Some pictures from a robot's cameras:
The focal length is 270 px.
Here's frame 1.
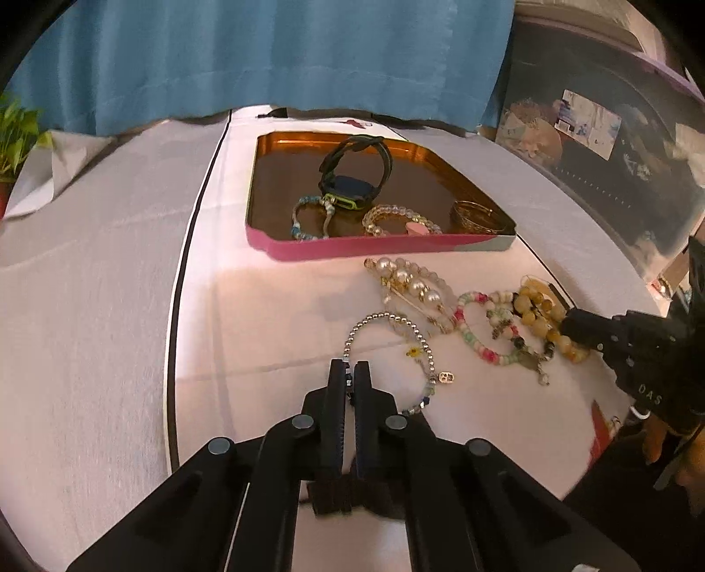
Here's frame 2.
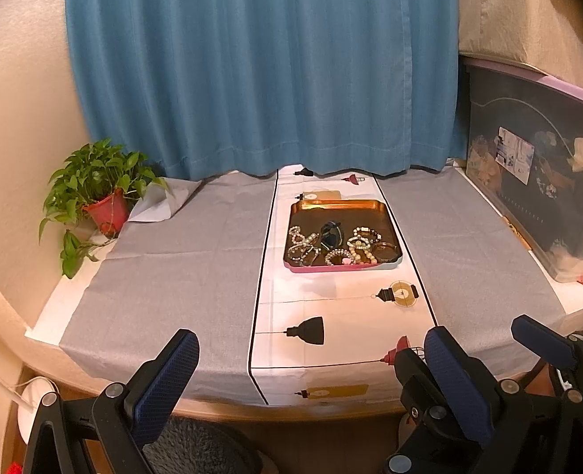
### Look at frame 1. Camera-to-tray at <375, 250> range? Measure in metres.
Maybe 0.188 m.

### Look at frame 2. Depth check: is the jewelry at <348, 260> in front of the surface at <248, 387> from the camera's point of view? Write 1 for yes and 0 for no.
0

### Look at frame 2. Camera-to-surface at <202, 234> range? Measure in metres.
Depth: 0.708 m.

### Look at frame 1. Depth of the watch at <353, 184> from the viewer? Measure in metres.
About 0.232 m from the camera.

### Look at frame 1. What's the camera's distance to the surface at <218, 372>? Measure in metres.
It's about 0.121 m away.

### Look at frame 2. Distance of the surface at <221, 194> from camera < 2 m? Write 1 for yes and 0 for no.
1

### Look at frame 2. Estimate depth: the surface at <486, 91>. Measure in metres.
About 0.570 m from the camera.

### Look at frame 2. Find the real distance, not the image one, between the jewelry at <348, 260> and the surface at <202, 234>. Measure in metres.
0.393 m or so.

